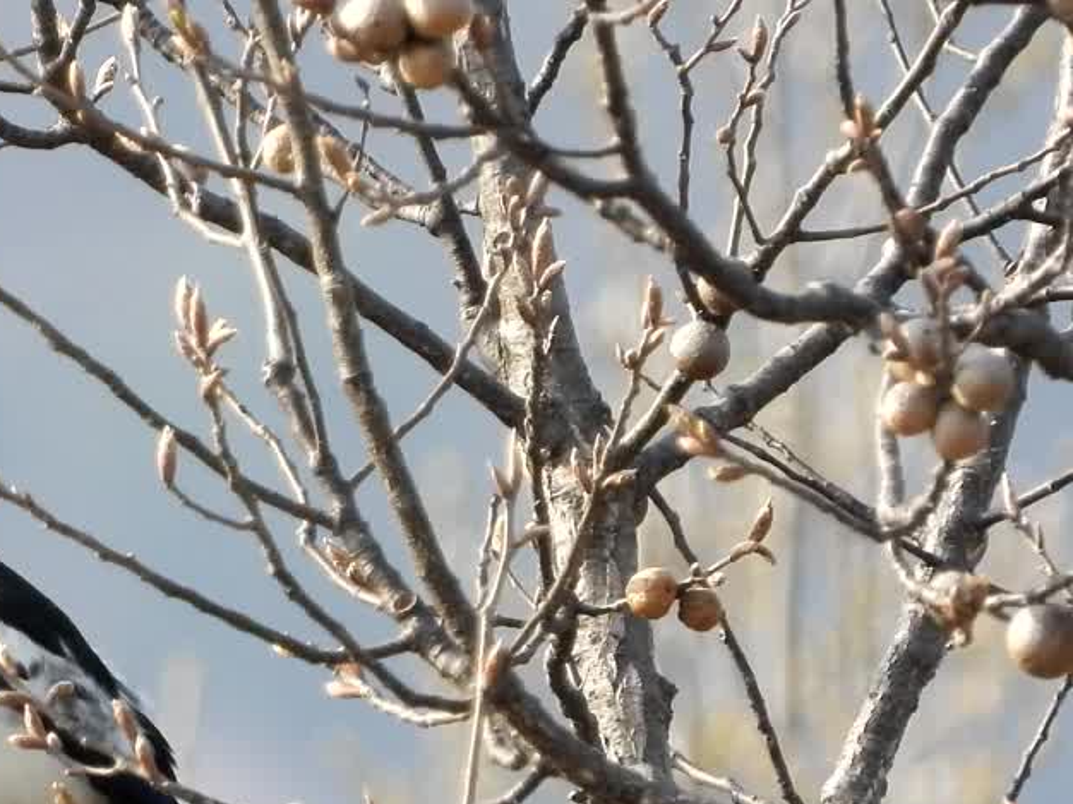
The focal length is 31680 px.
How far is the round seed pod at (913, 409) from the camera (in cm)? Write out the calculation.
Endpoints: (877, 407), (941, 407)
Physical span ≈ 2.4 cm
Span in pixels = 941 − 877 = 64 px
Depth = focal length × physical span / span in pixels = 31680 × 2.4 / 64 = 1188.0 cm
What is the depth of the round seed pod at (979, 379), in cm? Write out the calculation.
Endpoints: (983, 344), (983, 413)
Physical span ≈ 2.6 cm
Span in pixels = 413 − 344 = 69 px
Depth = focal length × physical span / span in pixels = 31680 × 2.6 / 69 = 1193.7 cm
